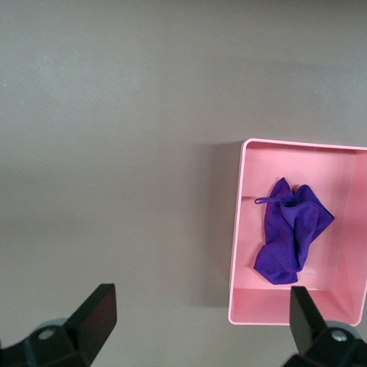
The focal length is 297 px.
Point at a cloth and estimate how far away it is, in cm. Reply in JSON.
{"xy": [291, 229], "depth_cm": 54.5}
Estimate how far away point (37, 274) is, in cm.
57.3
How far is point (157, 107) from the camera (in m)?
0.522
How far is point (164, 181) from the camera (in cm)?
55.0
